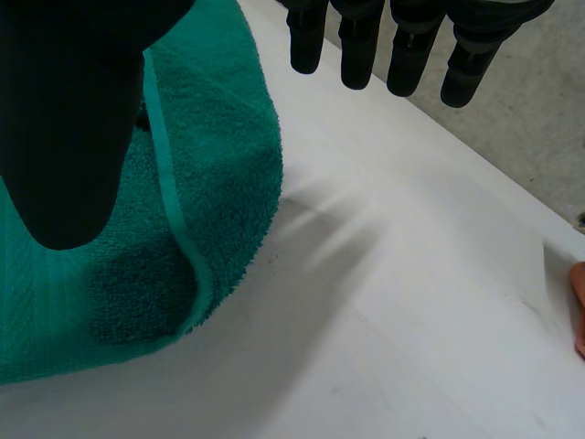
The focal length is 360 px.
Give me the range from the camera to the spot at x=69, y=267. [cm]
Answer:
13.7 cm.
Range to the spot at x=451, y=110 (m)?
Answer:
0.629 m.
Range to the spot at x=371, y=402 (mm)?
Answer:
159 mm.
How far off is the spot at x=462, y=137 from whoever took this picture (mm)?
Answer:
633 mm.
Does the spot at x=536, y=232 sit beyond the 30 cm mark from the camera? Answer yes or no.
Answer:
Yes.
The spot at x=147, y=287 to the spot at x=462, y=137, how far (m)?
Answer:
0.631 m.
